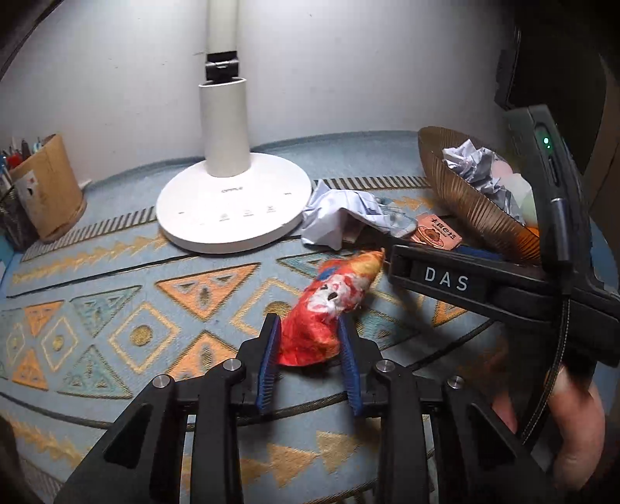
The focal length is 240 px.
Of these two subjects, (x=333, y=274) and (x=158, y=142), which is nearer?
(x=333, y=274)

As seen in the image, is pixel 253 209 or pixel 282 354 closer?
pixel 282 354

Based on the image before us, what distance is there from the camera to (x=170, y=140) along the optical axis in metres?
0.243

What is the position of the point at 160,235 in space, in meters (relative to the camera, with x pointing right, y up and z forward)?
(-0.138, 0.022, 0.193)

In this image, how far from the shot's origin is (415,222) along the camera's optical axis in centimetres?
18.9

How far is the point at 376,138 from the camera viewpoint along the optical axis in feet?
1.059

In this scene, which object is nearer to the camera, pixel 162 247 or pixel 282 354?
pixel 282 354

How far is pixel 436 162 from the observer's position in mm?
190

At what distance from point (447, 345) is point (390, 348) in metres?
0.048

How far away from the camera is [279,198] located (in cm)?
21.0

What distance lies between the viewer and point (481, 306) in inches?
2.97

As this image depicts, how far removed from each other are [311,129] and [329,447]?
343 millimetres

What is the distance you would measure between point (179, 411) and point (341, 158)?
326 mm

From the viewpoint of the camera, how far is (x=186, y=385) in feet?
0.232

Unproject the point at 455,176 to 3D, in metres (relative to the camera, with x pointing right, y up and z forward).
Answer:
(0.130, 0.071, 0.169)

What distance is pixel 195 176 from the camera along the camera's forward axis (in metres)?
0.231

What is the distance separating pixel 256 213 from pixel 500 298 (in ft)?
0.592
